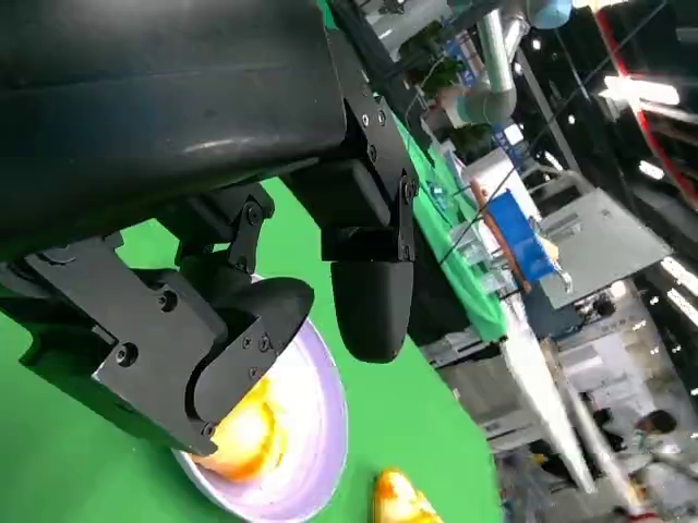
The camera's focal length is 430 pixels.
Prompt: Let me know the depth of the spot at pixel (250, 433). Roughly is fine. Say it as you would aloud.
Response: twenty-seven centimetres

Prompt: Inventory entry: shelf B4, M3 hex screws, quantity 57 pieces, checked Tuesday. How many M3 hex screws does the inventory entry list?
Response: The entry lists 57 pieces.

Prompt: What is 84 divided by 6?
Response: 14

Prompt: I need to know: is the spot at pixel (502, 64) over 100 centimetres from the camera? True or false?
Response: true

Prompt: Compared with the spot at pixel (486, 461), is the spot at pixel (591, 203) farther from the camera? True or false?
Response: true

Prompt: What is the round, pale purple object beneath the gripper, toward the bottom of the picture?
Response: A bowl or plate

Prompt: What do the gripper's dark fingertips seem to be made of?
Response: They seem to be made of black rubber or plastic.

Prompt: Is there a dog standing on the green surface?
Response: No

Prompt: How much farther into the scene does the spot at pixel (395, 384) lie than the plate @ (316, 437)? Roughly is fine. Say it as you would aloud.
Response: twenty centimetres

